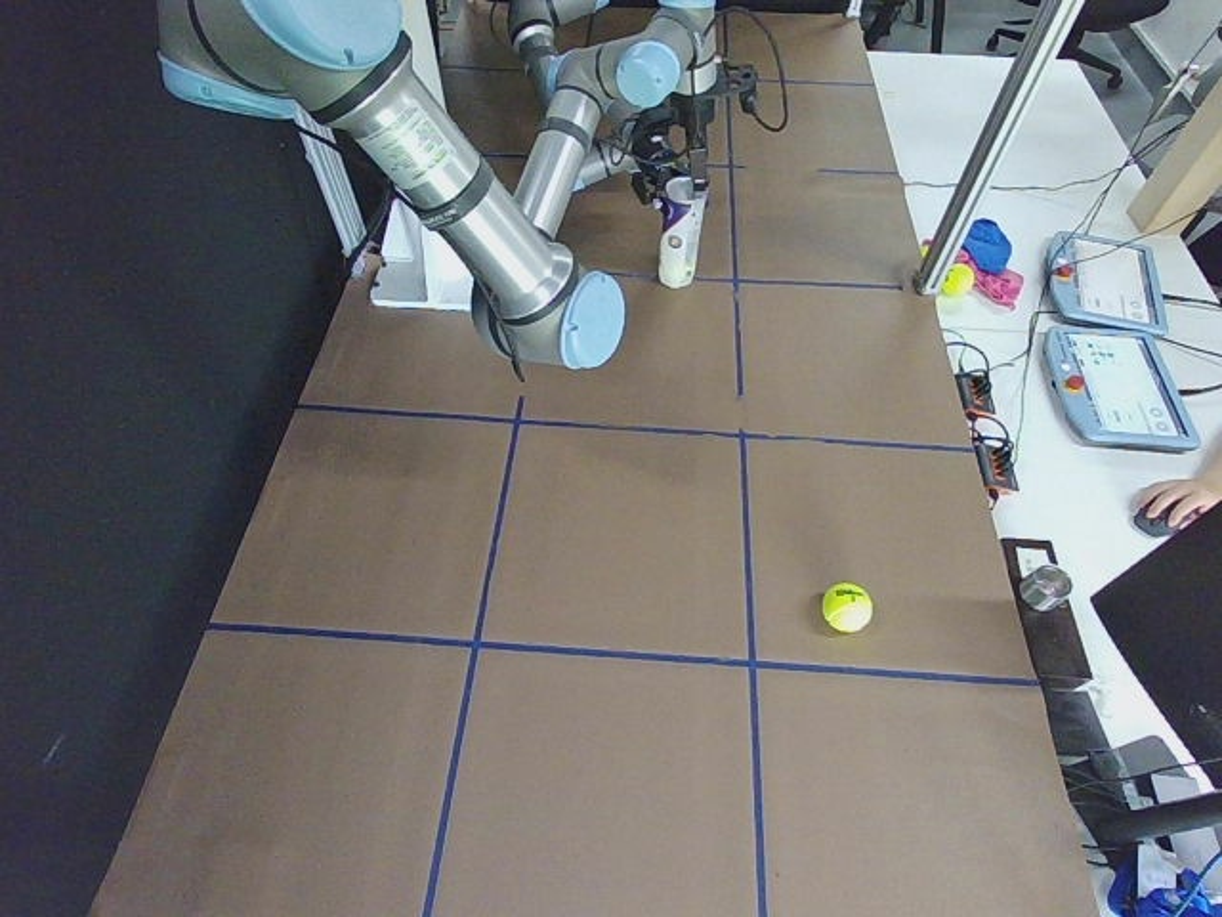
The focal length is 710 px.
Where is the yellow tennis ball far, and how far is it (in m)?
(846, 606), 0.999 m
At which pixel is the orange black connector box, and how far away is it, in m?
(974, 386), 1.380 m
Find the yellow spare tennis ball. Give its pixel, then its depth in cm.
(957, 281), 155.1 cm
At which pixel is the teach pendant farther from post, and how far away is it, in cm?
(1116, 390), 141.9 cm
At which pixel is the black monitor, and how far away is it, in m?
(1169, 612), 0.878 m
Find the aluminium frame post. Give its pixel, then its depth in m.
(1041, 42), 1.030 m
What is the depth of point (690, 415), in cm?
126.2
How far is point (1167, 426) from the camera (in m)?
1.333
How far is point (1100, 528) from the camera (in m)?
1.249
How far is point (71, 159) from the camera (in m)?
0.799
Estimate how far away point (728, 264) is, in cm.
149.7
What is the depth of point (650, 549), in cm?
110.8
